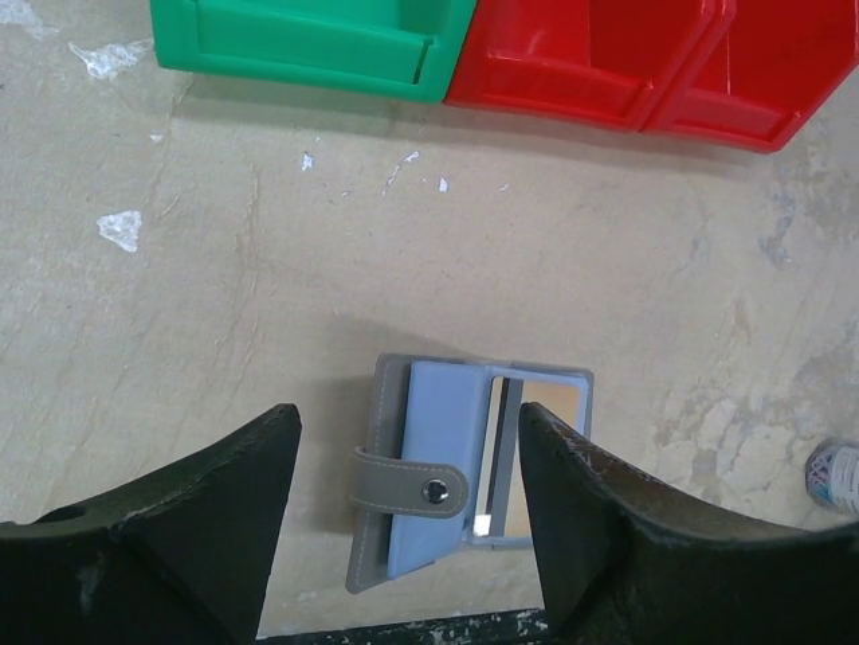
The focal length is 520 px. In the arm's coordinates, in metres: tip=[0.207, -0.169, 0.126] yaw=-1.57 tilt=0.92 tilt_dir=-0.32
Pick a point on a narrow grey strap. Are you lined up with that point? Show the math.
Narrow grey strap: at (395, 487)
Going straight down, the gripper lands at: (325, 383)
Gap right in the image ≈ 0.015 m
Gap up in the image ≈ -0.036 m
Image right, in the arm's axes = (cos(yaw), sin(yaw)) = (cos(-1.57), sin(-1.57)) = (0.001, -1.000)
Image up, in the arm's axes = (-sin(yaw), cos(yaw)) = (1.000, 0.001)
Move = gap right * image right + gap up * image up = 0.015 * (0.001, -1.000) + (-0.036) * (1.000, 0.001) = (-0.036, -0.015) m
Goal = tip + move = (0.207, -0.169) + (-0.036, -0.015) = (0.171, -0.184) m
Distance to move = sqrt((-0.036)^2 + (-0.015)^2) = 0.039 m
Lined up (within 0.02 m)? 0.039 >= 0.02, so no
